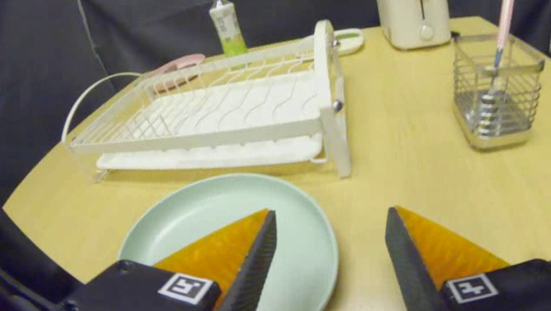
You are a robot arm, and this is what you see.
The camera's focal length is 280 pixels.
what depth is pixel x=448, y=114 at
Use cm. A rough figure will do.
31 centimetres
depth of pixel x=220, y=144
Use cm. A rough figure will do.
28 centimetres
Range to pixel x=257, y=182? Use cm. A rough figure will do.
28 centimetres
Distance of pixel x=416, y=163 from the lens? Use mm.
271 millimetres
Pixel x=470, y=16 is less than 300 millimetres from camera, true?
no
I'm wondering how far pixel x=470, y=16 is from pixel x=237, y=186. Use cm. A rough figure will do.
89 centimetres
